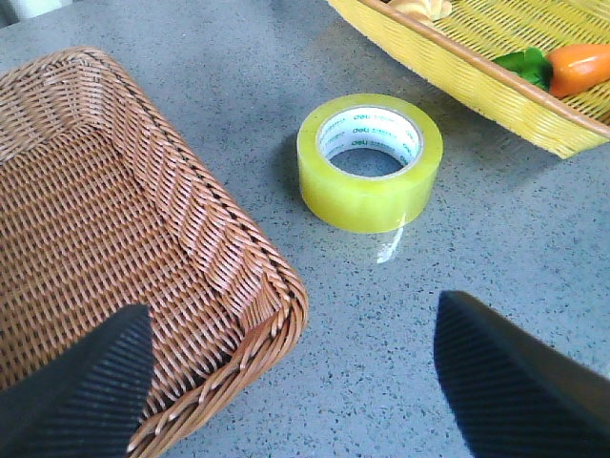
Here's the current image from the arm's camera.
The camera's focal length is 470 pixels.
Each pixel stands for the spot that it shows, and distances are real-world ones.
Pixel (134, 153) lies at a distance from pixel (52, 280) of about 4.5 in.
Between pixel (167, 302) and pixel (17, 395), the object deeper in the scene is pixel (167, 302).
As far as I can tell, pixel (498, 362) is 3.2 in from the camera.
